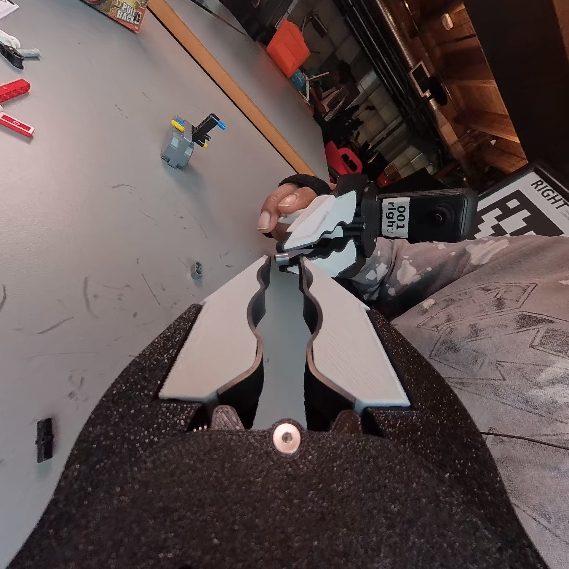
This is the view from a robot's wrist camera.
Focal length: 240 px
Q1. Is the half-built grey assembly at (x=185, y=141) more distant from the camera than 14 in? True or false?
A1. false

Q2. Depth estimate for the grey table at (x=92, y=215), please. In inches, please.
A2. 6.8 in

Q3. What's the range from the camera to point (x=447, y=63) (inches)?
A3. 173.6 in

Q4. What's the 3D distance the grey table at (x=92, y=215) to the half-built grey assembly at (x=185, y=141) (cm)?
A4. 12.9 cm

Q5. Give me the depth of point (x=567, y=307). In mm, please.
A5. 228 mm

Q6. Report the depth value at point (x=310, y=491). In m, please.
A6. 0.044 m

